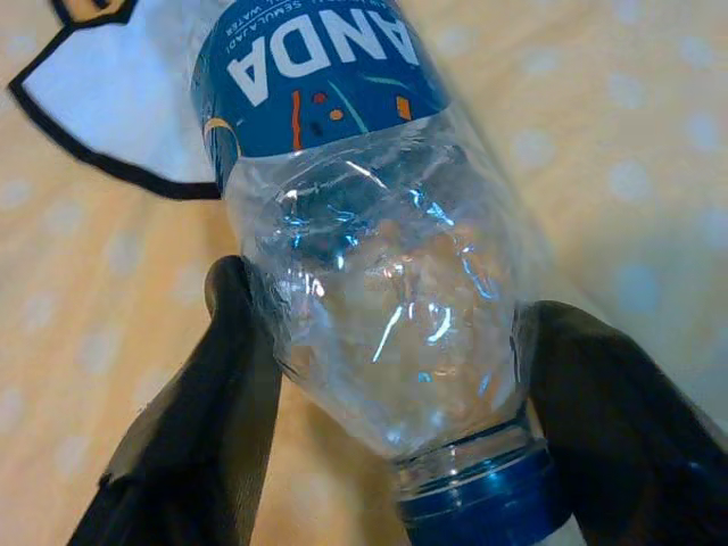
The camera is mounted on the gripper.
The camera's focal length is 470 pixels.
Query: At what distance from the camera does the surface at (54, 331) appear? Report lengths in millimeters. Number only.
Result: 124
Query: What's the camera's distance to the surface at (158, 314)? Report lengths in millimeters. Number only.
Result: 120
Query: Work out how far the surface at (488, 355) is from the camera's viewpoint. Report lengths in millimeters. Number only.
Result: 87
Query: From the camera, how far is the surface at (122, 325)? Report lengths in millimeters. Number only.
Result: 122
Query: Estimate depth: the surface at (679, 35). Report lengths in millimeters. Number only.
Result: 136
Query: Does the camera see the surface at (651, 251) from a shorter distance than the surface at (532, 397)? (Y/N)
Result: N
Query: Please give distance of the surface at (532, 397) from the surface at (54, 331). Report lengths in millimeters. Number only.
Result: 122
